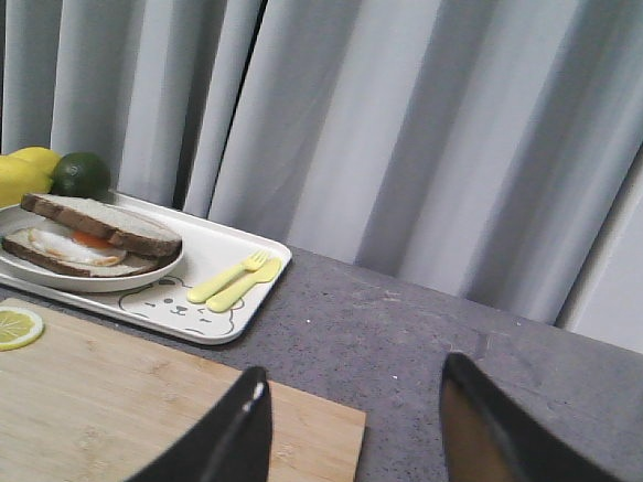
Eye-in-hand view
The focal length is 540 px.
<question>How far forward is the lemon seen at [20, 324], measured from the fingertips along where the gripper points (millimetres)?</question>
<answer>approximately 291 millimetres</answer>
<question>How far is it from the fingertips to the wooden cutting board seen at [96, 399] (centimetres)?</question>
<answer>approximately 34.1 centimetres</answer>
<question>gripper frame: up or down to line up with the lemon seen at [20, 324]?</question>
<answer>down</answer>
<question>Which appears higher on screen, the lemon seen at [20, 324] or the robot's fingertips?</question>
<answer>the lemon seen at [20, 324]</answer>
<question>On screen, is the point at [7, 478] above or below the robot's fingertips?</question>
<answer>below</answer>
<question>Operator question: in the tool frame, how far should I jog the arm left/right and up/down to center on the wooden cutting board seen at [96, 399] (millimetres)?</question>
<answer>left 186 millimetres, down 166 millimetres</answer>
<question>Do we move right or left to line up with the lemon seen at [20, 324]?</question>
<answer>left</answer>
